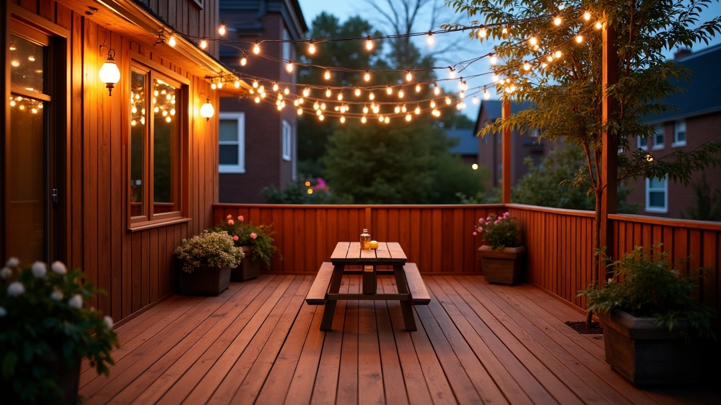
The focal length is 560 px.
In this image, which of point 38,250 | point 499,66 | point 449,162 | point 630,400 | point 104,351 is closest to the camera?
point 104,351

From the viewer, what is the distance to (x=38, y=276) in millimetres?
2703

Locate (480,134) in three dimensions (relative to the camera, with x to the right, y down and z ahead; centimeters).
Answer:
(122, -69, 573)

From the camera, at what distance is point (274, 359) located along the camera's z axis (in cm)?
422

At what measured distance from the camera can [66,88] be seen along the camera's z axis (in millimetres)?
4383

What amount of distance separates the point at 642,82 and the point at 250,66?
11151 millimetres

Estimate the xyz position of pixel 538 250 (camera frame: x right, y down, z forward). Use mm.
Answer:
(2312, 627, 7344)

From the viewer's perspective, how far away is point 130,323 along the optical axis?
17.5 feet

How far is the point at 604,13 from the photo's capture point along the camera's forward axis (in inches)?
186

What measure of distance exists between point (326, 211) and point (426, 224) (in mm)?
1521

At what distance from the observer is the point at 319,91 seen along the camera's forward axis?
26.8 meters

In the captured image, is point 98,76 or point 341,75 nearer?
point 98,76

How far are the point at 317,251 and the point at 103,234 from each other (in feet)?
12.9

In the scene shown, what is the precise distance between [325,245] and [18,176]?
4985 millimetres

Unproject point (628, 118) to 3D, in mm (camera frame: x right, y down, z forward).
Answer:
(2350, -734, 4953)

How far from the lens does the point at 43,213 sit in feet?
14.1

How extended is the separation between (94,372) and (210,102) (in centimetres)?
481

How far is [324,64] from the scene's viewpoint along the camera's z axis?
28.0 metres

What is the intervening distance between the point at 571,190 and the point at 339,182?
10375 millimetres

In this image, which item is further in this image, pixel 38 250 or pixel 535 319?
pixel 535 319

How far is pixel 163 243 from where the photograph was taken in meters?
6.41

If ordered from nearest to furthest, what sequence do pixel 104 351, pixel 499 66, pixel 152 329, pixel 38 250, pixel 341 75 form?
pixel 104 351 < pixel 38 250 < pixel 152 329 < pixel 499 66 < pixel 341 75

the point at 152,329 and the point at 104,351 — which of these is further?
the point at 152,329
